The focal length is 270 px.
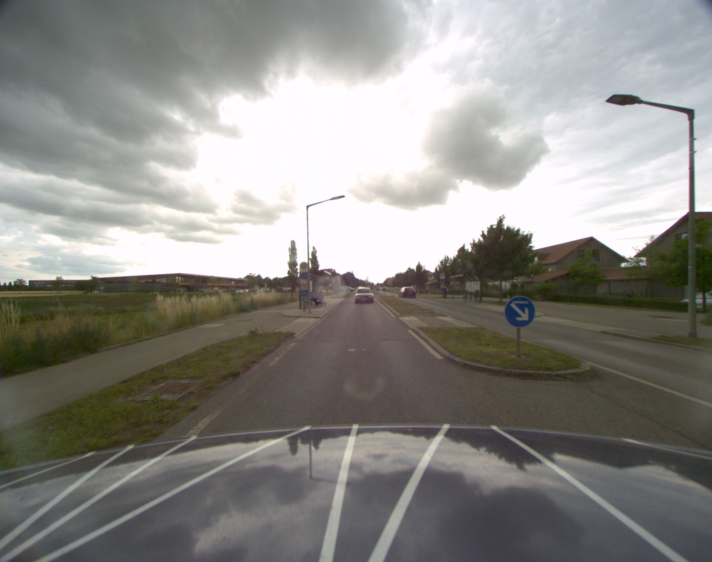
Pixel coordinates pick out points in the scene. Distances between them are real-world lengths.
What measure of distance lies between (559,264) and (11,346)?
59678 mm

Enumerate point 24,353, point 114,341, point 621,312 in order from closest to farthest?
point 24,353 < point 114,341 < point 621,312

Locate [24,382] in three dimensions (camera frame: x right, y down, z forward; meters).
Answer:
(-6.69, 2.04, 5.35)

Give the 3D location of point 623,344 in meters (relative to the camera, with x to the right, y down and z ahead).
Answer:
(7.91, 1.88, 7.89)

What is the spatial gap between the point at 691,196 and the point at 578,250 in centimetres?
4987

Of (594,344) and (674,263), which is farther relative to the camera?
(674,263)

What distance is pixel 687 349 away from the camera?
6.70 metres

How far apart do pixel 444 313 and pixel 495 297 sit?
2419 centimetres

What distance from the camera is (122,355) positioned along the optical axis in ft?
23.8

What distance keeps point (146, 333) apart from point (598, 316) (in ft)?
65.7

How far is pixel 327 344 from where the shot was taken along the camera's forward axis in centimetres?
776

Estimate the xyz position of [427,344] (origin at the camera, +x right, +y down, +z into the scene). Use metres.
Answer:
(1.93, 1.71, 7.18)

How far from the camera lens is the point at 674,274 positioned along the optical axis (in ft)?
51.3

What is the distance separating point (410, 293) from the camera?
34.2 m

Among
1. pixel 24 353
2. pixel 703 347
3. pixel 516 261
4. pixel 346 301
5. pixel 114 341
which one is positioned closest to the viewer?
pixel 24 353

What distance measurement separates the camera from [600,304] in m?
20.2

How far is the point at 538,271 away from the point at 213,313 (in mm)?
35798

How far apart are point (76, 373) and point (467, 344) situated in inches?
362

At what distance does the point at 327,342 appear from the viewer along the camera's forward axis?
804cm

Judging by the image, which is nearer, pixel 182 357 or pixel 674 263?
pixel 182 357

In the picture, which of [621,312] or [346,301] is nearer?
[621,312]

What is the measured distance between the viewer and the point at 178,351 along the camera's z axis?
24.0ft

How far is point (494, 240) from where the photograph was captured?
20853 mm
